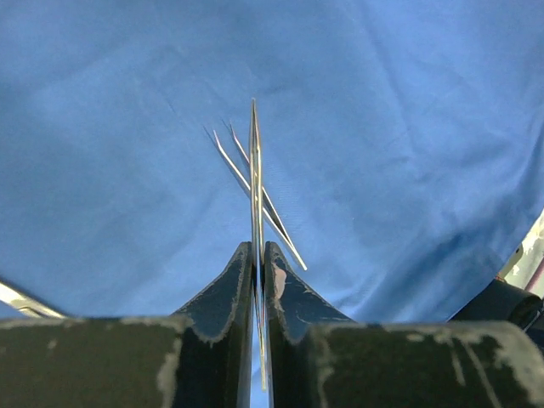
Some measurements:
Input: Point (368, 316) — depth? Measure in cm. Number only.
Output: 30.2
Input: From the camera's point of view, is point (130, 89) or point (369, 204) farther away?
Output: point (369, 204)
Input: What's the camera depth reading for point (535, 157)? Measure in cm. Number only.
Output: 36.7
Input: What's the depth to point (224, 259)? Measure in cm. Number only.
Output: 23.5
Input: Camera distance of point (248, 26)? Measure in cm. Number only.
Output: 20.9
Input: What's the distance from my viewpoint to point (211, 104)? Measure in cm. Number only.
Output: 20.9
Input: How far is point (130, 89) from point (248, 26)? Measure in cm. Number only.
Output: 7.6
